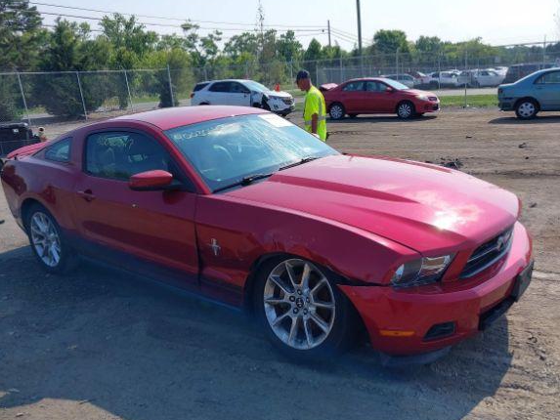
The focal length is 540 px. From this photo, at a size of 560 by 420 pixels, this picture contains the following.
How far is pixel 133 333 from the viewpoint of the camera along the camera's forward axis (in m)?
4.26

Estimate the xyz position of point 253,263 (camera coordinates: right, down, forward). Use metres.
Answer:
(-0.18, 0.35, 3.61)

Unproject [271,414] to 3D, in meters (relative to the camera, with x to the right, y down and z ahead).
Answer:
(-0.05, 1.18, 3.13)

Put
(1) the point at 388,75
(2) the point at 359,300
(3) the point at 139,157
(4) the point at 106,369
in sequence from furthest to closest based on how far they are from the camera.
(1) the point at 388,75
(3) the point at 139,157
(4) the point at 106,369
(2) the point at 359,300

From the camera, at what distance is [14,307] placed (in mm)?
4927

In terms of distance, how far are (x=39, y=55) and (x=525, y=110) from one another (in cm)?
3755

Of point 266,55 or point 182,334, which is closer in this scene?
point 182,334

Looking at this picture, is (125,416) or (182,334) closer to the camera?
(125,416)

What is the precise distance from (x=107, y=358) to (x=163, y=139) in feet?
5.61

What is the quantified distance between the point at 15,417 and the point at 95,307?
5.07 ft

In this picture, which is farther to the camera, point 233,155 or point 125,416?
point 233,155

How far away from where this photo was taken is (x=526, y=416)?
2.95 meters

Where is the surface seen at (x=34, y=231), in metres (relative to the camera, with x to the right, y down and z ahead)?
(-2.61, 0.22, 5.76)

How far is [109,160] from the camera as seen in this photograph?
479 cm

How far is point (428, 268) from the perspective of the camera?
3092 millimetres

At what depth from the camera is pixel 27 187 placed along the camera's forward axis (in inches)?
221

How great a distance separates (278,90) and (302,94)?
13773 mm

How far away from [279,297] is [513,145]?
9.97 metres

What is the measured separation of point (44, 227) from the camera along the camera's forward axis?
5.62 meters

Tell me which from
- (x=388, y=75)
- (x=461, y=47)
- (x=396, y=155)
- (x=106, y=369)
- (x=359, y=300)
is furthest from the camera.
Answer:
(x=461, y=47)

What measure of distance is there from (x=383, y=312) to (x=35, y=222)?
13.7ft

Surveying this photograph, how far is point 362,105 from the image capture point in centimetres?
1971

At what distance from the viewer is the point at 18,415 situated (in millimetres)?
3322
